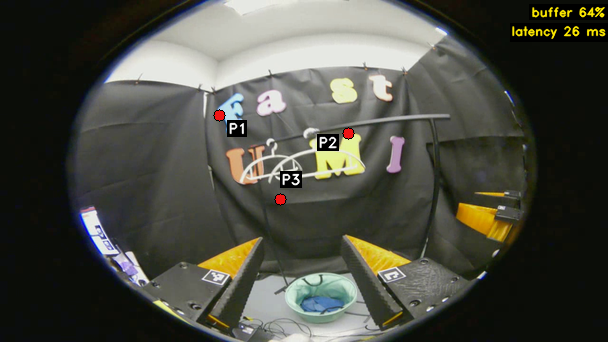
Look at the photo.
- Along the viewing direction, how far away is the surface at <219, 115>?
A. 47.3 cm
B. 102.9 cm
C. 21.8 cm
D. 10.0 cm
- B.
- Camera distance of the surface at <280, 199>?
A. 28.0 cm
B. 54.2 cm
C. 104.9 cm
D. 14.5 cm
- C.
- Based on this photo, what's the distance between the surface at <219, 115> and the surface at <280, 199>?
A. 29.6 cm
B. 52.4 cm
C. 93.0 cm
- C.
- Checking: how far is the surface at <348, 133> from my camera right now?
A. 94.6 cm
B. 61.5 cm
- A.
